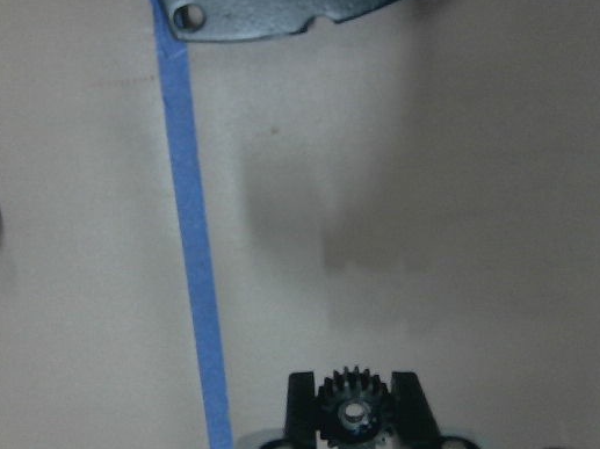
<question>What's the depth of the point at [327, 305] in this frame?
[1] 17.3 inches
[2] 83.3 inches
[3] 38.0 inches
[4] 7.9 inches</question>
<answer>4</answer>
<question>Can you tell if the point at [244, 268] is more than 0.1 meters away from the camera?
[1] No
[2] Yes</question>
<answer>2</answer>
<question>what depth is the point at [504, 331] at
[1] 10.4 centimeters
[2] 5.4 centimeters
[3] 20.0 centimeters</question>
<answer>3</answer>
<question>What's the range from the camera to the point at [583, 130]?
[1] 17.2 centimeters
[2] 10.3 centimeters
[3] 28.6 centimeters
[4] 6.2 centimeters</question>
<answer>1</answer>
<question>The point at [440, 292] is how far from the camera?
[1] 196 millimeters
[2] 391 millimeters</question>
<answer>1</answer>
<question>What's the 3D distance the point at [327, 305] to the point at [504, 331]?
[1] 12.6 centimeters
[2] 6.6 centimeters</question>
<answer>2</answer>
